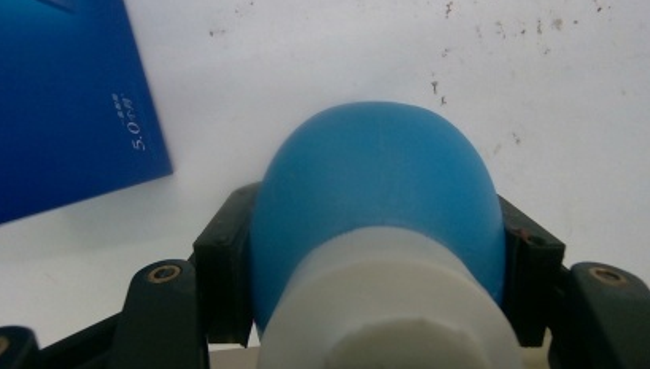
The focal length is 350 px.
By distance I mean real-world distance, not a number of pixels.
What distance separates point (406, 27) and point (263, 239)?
17.8 centimetres

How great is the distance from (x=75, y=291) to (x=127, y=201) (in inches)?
3.43

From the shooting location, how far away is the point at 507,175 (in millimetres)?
219

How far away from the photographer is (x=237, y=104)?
0.22 metres

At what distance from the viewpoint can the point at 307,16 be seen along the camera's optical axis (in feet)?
0.69

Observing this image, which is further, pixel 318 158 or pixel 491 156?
pixel 491 156

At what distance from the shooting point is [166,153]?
0.23 m

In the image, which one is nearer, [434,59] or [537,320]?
[537,320]

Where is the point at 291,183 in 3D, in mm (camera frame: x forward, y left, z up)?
(80, 8, 0)

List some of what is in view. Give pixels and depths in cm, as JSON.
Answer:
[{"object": "blue-and-white rubber bulb", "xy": [375, 201], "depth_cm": 7.3}]

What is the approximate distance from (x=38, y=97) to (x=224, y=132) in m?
0.10

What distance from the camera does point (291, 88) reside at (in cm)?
21.9

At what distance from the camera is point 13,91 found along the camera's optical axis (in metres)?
0.14

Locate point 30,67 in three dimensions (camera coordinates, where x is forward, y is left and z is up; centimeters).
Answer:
(14.5, 12.4, 4.9)

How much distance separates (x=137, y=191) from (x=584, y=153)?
0.29 metres

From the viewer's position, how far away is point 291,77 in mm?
218

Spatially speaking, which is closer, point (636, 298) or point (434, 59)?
point (636, 298)

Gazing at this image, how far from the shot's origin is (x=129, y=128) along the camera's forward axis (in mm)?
199
